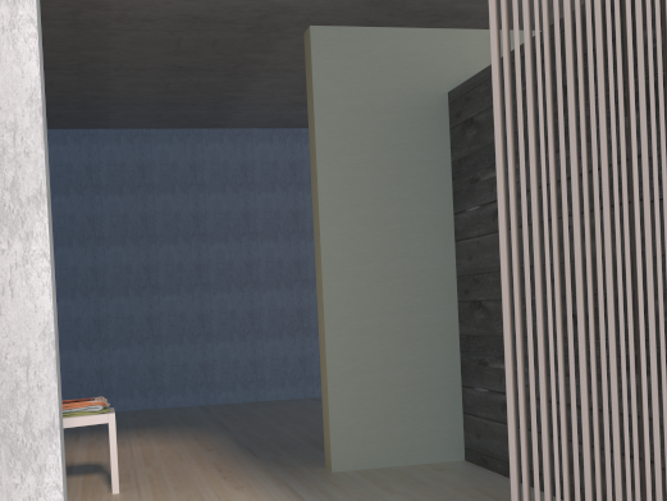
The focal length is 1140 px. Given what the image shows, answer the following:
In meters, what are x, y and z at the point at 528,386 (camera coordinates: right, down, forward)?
(0.95, 0.66, 5.48)

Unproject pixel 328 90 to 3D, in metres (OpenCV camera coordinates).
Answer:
(-0.02, -0.90, 6.50)

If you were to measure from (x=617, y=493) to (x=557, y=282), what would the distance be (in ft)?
1.95

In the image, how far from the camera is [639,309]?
300cm

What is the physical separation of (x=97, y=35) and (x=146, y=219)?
13.1 feet

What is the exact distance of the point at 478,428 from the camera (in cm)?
628

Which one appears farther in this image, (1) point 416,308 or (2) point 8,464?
(1) point 416,308

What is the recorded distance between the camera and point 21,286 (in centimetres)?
249

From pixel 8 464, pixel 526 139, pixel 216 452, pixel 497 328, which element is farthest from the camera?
pixel 216 452

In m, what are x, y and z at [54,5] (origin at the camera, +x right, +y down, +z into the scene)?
(-1.62, -1.42, 6.92)

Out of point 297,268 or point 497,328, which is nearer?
point 497,328

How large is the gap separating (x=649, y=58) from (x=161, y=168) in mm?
8878

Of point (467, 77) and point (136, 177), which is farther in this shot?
point (136, 177)

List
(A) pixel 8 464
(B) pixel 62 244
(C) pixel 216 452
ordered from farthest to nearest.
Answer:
(B) pixel 62 244 > (C) pixel 216 452 > (A) pixel 8 464

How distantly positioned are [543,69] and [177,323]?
6.96 m

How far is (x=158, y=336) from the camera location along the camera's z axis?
11.4m

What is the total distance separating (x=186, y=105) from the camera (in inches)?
406

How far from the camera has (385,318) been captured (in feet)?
21.3

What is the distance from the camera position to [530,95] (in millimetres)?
2969

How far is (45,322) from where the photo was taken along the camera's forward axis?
250 cm

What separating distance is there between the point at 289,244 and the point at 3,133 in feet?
30.3

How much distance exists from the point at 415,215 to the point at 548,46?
11.8 feet

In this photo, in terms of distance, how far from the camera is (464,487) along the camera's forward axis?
5.59 metres
